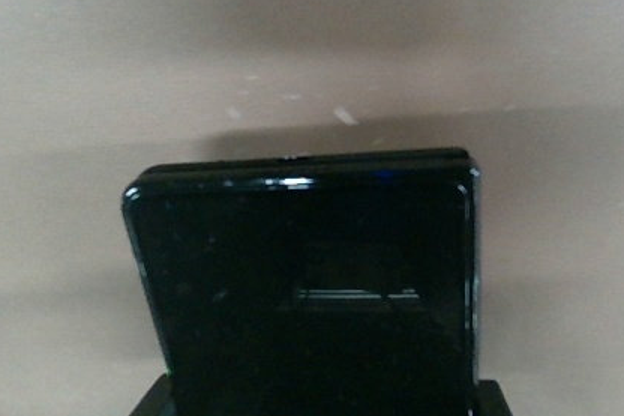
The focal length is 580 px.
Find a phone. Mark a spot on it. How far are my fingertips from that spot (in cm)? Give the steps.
Where the fingertips would meet: at (334, 400), depth ≈ 16.4 cm
Phone: at (311, 283), depth ≈ 12.0 cm
Forward = object depth - fingertip depth = 12.0 - 16.4 = -4.4 cm
Right of the fingertips ≈ -0.2 cm
Down from the fingertips ≈ -4.0 cm
Total distance = √(forward² + right² + down²) = √((-4.4)² + (-0.2)² + (-4.0)²) = 5.9 cm
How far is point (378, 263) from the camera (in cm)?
11.8
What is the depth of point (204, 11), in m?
0.14
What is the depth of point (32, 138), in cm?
15.3
